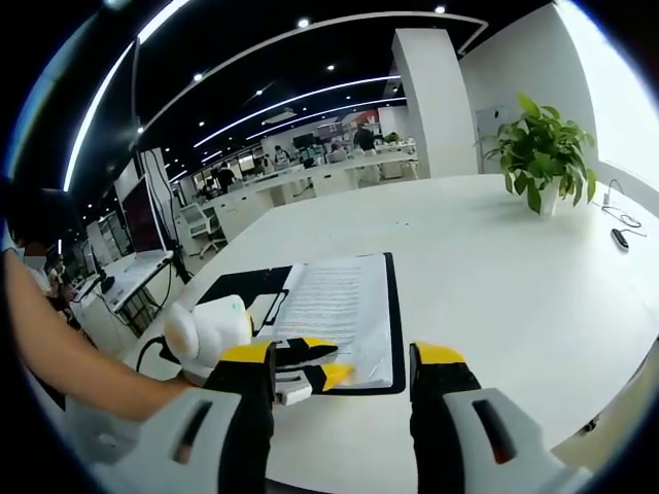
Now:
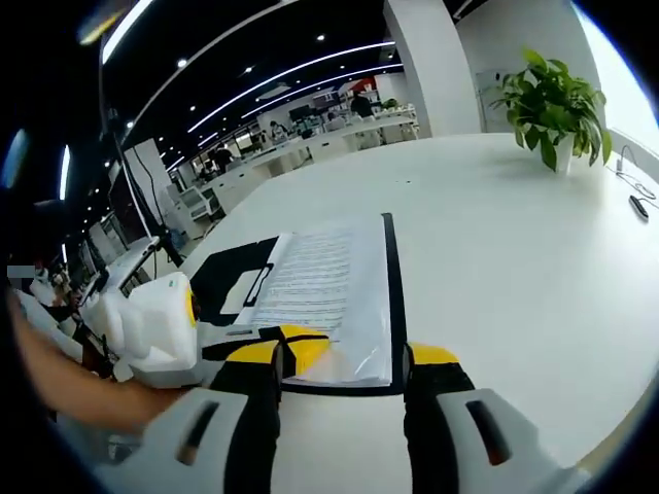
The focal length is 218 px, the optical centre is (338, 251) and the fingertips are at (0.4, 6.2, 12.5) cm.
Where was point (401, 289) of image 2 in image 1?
[399, 316]
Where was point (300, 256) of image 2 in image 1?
[313, 286]
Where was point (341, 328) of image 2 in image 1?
[353, 344]
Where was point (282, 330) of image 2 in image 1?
[305, 341]
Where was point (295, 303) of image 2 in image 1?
[311, 324]
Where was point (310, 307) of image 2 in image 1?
[325, 328]
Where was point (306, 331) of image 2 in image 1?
[326, 346]
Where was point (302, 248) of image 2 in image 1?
[315, 279]
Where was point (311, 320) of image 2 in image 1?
[327, 338]
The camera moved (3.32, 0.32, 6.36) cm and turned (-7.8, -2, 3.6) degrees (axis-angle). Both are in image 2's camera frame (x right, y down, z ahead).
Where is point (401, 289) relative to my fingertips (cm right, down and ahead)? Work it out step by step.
In image 1: (399, 316)
Lens distortion: small
Without the rotation = (399, 316) rotated by (7.8, 2, -3.6) degrees = (408, 281)
Disparity in y = 281 - 289 = -8 px, too small to triangulate
Depth ~ 24.9 cm
Right of the camera ~ 7.5 cm
Down from the camera ~ 4.5 cm
From the fingertips = (right, down, depth) - fingertips = (7.5, 4.5, 24.9) - (0.4, 6.2, 12.5) = (7.1, -1.7, 12.4) cm
Would the fingertips close on that exact spot? no
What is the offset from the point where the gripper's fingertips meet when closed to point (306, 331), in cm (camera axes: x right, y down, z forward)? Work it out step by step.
In image 1: (326, 346)
Lens distortion: small
Without the rotation = (326, 346) rotated by (7.8, 2, -3.6) degrees = (339, 313)
Disparity in x = 339 - 306 = 33 px
Pixels from centre = 339 - 338 = 1 px
Depth = (focal length * move right - pixels from centre * move ahead) / disparity = (218 * 3.32 - 1 * 6.36) / 33 = (723.76 - 6.36) / 33 = 717.4 / 33 = 21.7 cm
Right of the camera ~ -3.4 cm
Down from the camera ~ 8.5 cm
From the fingertips = (right, down, depth) - fingertips = (-3.4, 8.5, 21.7) - (0.4, 6.2, 12.5) = (-3.8, 2.3, 9.2) cm
Would the fingertips close on that exact spot? no
